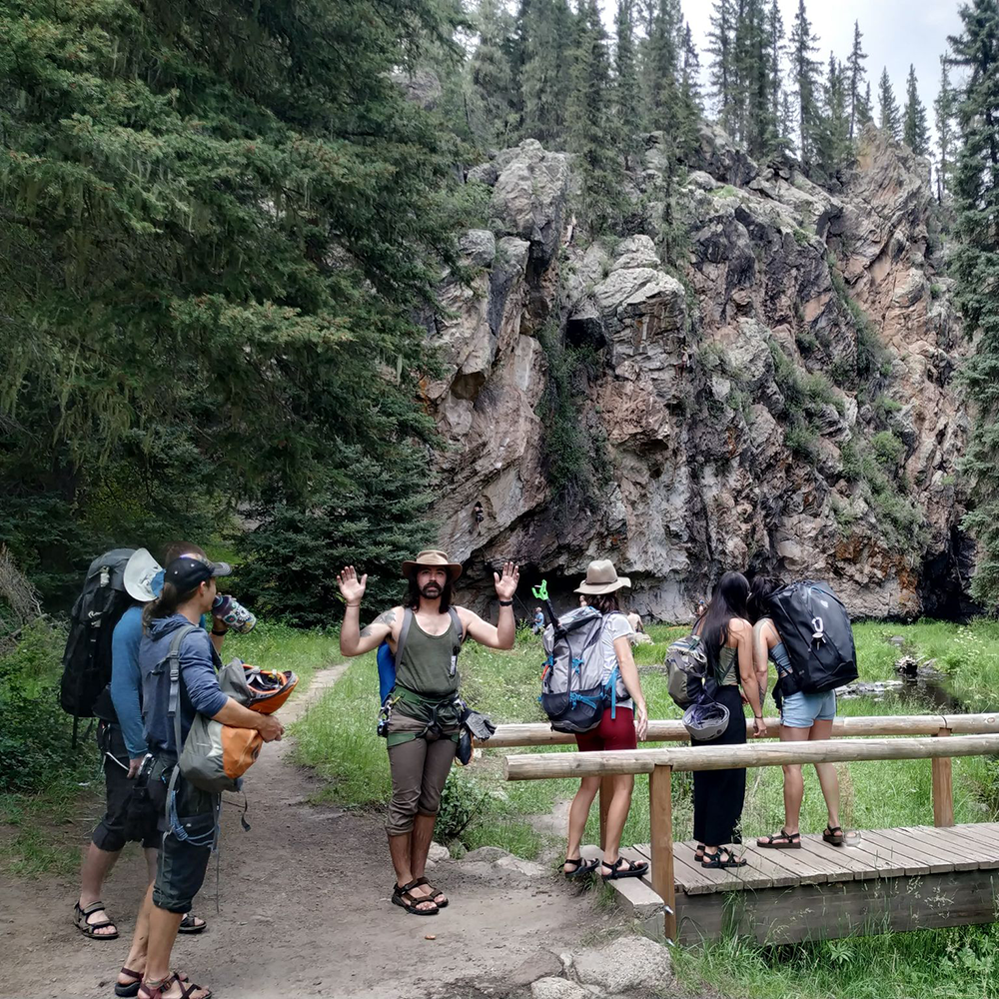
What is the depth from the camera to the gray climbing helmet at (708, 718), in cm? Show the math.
Edges: (681, 720), (729, 720)
Actual span parallel to the image plane ≈ 30.8 cm
Span in pixels = 729 - 681 = 48 px
Focal length ≈ 820 px
Distance from the camera = focal length × actual span / span in pixels = 820 × 30.8 / 48 = 526.2 cm
